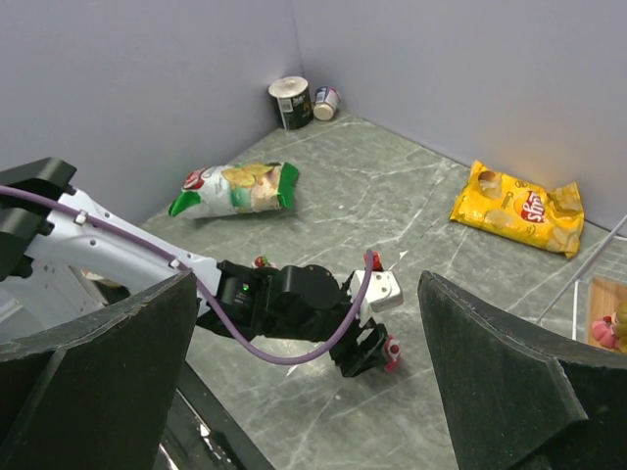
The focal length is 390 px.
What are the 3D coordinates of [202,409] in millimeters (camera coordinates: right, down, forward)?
(-190, 285, 615)

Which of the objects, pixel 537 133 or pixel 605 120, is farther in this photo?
pixel 537 133

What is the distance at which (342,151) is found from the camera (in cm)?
96.2

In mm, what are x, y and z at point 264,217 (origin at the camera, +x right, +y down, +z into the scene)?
(-125, -33, 851)

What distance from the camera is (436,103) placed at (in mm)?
841

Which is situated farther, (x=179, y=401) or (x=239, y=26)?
(x=239, y=26)

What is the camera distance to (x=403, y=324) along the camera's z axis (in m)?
0.663

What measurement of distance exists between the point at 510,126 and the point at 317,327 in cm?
58.5

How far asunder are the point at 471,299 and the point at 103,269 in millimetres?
361

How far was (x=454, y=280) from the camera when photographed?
70.4cm

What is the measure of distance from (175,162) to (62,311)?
529mm

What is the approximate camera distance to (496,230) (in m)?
0.744

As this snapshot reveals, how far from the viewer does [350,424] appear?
0.575m

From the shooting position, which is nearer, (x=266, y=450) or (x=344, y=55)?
(x=266, y=450)

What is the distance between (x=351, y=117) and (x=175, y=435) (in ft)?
2.729

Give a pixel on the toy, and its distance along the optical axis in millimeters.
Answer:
(393, 351), 586 millimeters

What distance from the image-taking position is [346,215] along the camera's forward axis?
0.829 meters

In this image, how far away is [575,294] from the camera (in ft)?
1.354
